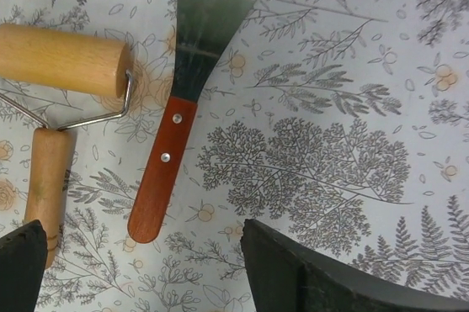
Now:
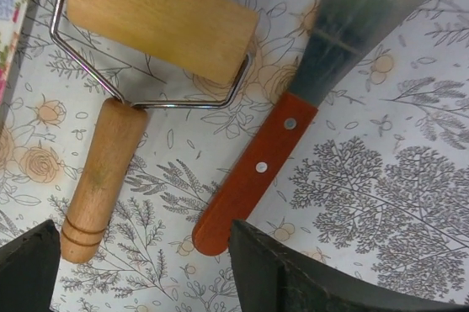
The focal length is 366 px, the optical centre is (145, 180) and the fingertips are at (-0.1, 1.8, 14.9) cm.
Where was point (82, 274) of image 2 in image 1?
[49, 287]
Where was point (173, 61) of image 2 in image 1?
[75, 88]
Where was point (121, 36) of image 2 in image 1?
[33, 77]
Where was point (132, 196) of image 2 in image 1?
[76, 206]
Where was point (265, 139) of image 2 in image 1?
[162, 134]
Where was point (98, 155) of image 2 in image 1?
[35, 171]
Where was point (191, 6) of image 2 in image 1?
[74, 45]
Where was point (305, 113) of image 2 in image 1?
[186, 108]
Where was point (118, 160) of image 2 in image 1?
[51, 172]
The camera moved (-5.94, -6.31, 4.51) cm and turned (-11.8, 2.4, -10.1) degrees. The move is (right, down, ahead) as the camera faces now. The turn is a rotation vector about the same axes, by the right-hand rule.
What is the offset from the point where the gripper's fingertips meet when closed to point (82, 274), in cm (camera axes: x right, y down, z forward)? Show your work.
Match in image 1: (49, 287)
Lens distortion: small
Without the rotation = (49, 287) rotated by (11.8, -2.4, 10.1) degrees = (25, 191)
Shift in y = 191 − 274 = -83 px
Pixels from centre = 191 − 180 = 11 px
Depth = (focal length × move down − pixels from centre × move ahead) ÷ shift = (366 × (-6.31) − 11 × 4.51) ÷ (-83) = (-2309.46 − 49.61) ÷ (-83) = -2359.07 ÷ (-83) = 28.4 cm
Right of the camera = (x − centre x) × depth ÷ focal length = (82 − 145) × 28.4 ÷ 366 = -4.9 cm
Down from the camera = (y − centre y) × depth ÷ focal length = (274 − 180) × 28.4 ÷ 366 = 7.3 cm
From the fingertips = (right, down, depth) − fingertips = (-4.9, 7.3, 28.4) − (-0.1, 1.8, 14.9) = (-4.8, 5.5, 13.5) cm
Between the fingers? no
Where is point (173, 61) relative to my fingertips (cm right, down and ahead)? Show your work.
Match in image 1: (75, 88)
Lens distortion: small
Without the rotation = (75, 88) rotated by (11.8, -2.4, 10.1) degrees = (78, -12)
Shift in x = 78 − 173 = -95 px
Pixels from centre = 78 − 145 = -67 px
Depth = (focal length × move right − pixels from centre × move ahead) ÷ shift = (366 × (-5.94) − (-67) × 4.51) ÷ (-95) = (-2174.04 − (-302.17)) ÷ (-95) = -1871.87 ÷ (-95) = 19.7 cm
Right of the camera = (x − centre x) × depth ÷ focal length = (173 − 145) × 19.7 ÷ 366 = 1.5 cm
Down from the camera = (y − centre y) × depth ÷ focal length = (61 − 180) × 19.7 ÷ 366 = -6.4 cm
From the fingertips = (right, down, depth) − fingertips = (1.5, -6.4, 19.7) − (-0.1, 1.8, 14.9) = (1.6, -8.2, 4.8) cm
Between the fingers? no
